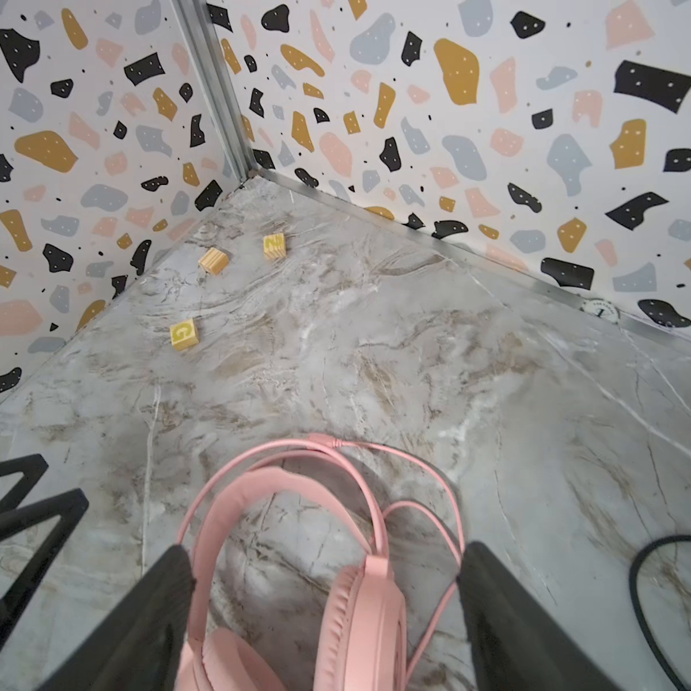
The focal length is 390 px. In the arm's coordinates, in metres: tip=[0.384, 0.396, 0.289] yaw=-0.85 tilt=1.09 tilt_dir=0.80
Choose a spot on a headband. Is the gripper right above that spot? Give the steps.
Headband: at (261, 485)
Where the gripper would land: (367, 606)
Offset right in the image ≈ -0.095 m
Offset up in the image ≈ 0.094 m
Image right, in the arm's axes = (cos(yaw), sin(yaw)) = (cos(-0.85), sin(-0.85)) = (0.660, -0.751)
Image up, in the arm's axes = (-sin(yaw), cos(yaw)) = (0.751, 0.660)
Move = offset right * image right + offset up * image up = -0.095 * (0.660, -0.751) + 0.094 * (0.751, 0.660) = (0.008, 0.133) m
New position = tip + move = (0.384, 0.396) + (0.008, 0.133) = (0.392, 0.529) m
Length of the move = sqrt(0.008^2 + 0.133^2) = 0.133 m
Lined up (within 0.02 m)? 0.133 >= 0.02, so no
